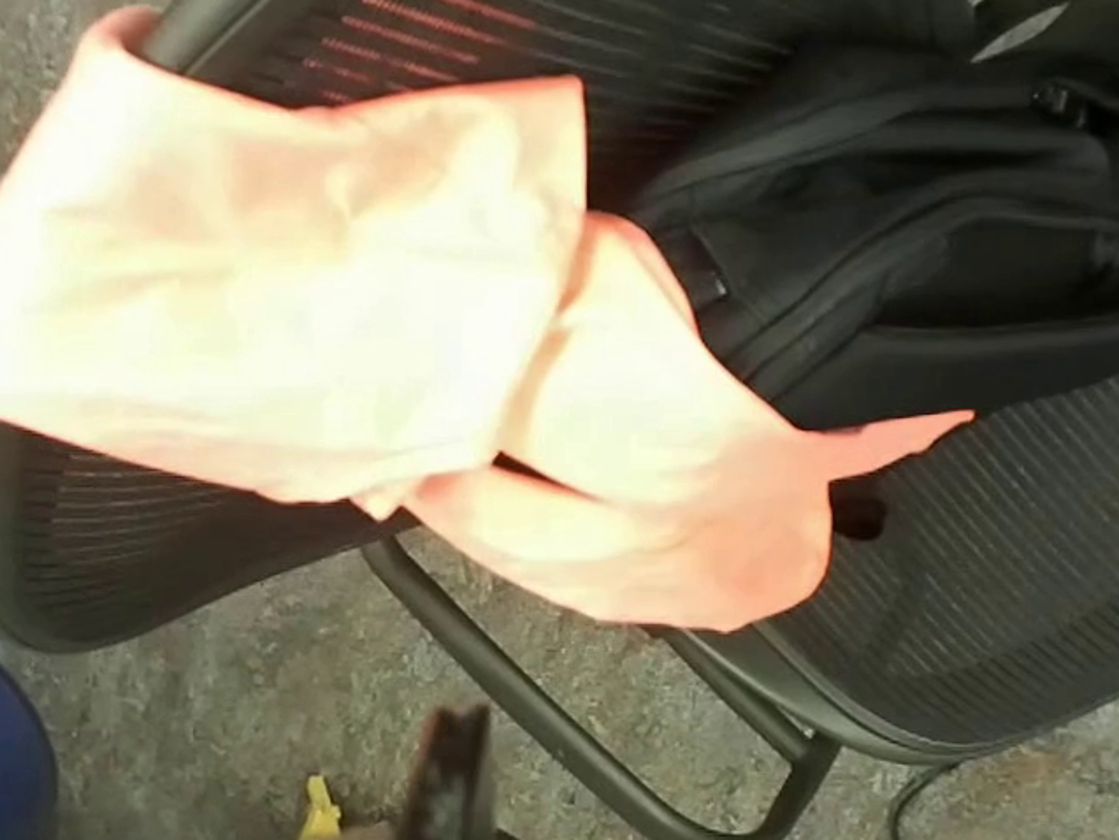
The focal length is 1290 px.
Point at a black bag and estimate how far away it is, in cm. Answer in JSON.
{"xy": [952, 229], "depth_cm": 49.0}
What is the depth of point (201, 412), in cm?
46.9
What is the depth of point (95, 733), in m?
2.296
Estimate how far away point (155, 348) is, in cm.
45.0
